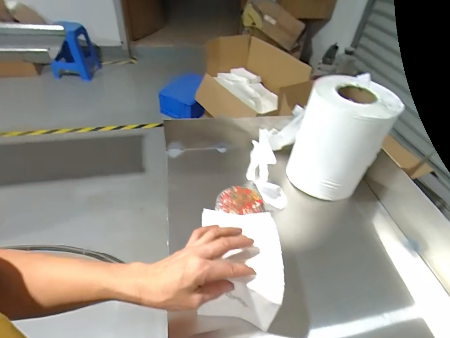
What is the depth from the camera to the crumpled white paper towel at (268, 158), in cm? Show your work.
Edges: (296, 104), (275, 209)
True size parallel to the image plane ≈ 27.0 cm
Size in the image = √((296 − 275)² + (209 − 104)²) = 107 px
Focal length ≈ 260 px
Depth = focal length × true size ÷ size in the image = 260 × 27.0 ÷ 107 = 65.6 cm
